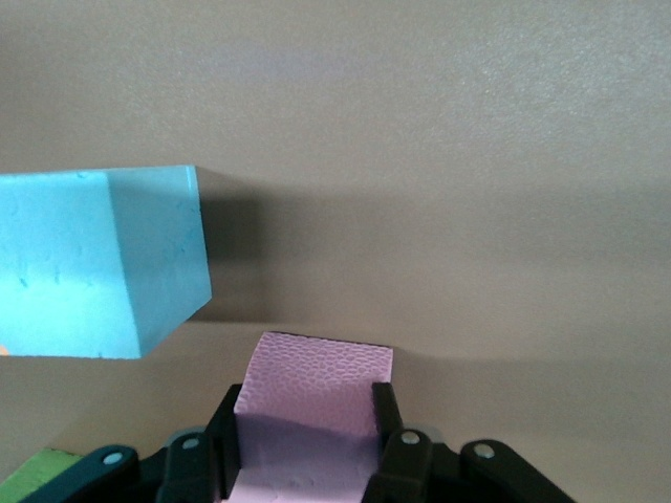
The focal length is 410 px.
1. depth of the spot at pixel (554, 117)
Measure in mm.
Roughly 153 mm.
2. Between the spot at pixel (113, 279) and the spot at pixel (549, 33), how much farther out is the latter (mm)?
Roughly 20 mm.
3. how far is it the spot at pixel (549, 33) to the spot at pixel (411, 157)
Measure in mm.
Roughly 66 mm.
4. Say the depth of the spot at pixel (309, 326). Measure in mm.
Roughly 186 mm.
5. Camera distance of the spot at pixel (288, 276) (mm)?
Roughly 181 mm.
